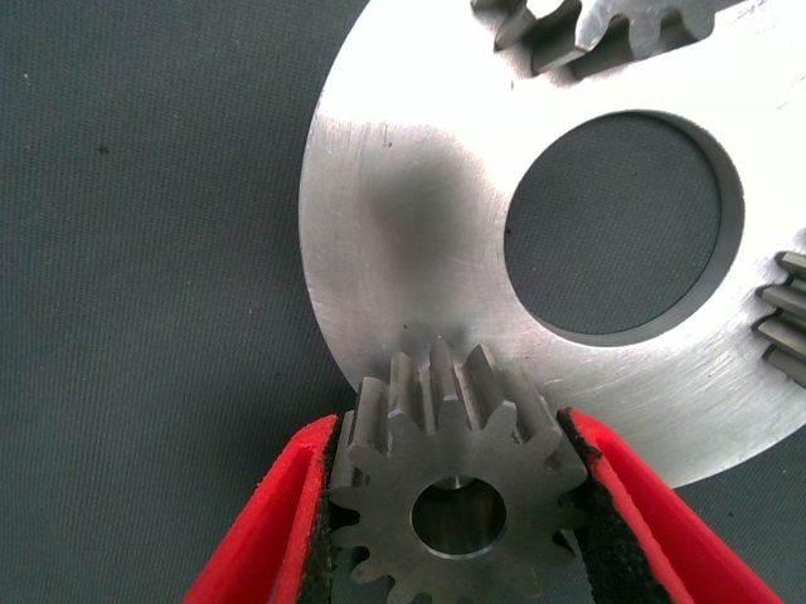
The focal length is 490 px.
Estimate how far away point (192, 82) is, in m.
0.096
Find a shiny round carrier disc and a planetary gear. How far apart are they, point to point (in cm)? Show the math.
Shiny round carrier disc: at (403, 227), depth ≈ 9.9 cm
Planetary gear: at (454, 472), depth ≈ 7.3 cm
Offset across the image ≈ 4.2 cm
Depth offset = 9.9 − 7.3 = 2.6 cm
Total distance = √(offset across the image² + depth offset²) = √(4.2² + 2.6²) = 4.9 cm
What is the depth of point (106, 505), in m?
0.131
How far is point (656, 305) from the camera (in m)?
0.112
